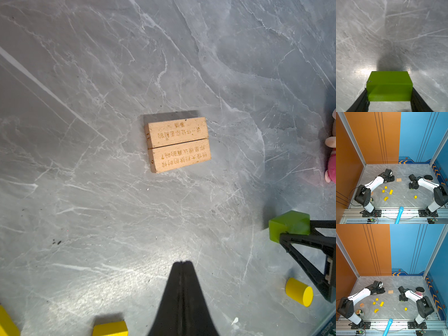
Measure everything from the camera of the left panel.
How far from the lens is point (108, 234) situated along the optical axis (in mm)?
196

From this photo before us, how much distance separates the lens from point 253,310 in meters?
0.284

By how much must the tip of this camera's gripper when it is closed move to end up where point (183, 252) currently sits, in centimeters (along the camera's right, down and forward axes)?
(1.2, 4.7, 13.7)

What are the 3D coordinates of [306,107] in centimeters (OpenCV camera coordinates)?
(27.1, -11.2, 34.5)

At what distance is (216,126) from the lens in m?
0.252

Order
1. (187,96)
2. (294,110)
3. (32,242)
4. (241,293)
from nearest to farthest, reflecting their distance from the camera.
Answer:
(32,242) → (187,96) → (241,293) → (294,110)

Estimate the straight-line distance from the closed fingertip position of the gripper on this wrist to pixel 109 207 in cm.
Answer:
12.1

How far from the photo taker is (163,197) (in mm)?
220

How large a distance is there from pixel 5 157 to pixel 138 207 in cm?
11.9

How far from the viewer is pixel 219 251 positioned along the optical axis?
255 mm

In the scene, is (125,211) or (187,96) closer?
(125,211)

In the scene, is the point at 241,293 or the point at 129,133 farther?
the point at 241,293

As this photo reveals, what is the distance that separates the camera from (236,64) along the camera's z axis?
26.8cm

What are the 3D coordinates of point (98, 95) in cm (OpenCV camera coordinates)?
(-6.8, -6.7, 19.1)

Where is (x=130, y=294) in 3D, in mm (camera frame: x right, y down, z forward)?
(-38, 125, 205)

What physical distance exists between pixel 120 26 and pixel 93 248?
0.212m

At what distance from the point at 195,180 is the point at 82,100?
14.8 centimetres

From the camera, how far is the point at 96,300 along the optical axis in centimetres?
19.1

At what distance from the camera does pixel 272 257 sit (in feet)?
0.996

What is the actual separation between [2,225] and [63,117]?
95mm

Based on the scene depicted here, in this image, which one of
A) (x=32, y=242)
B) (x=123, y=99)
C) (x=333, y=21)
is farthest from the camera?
(x=333, y=21)

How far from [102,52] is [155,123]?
83 mm

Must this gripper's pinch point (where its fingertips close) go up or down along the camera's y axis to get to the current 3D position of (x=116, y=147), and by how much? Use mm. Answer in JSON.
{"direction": "up", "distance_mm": 69}

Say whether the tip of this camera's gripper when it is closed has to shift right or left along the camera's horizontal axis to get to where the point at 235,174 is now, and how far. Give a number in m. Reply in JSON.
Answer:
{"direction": "right", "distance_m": 0.092}

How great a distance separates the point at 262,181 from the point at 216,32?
8.54 inches

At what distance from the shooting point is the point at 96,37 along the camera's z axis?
190mm

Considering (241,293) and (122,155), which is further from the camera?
(241,293)
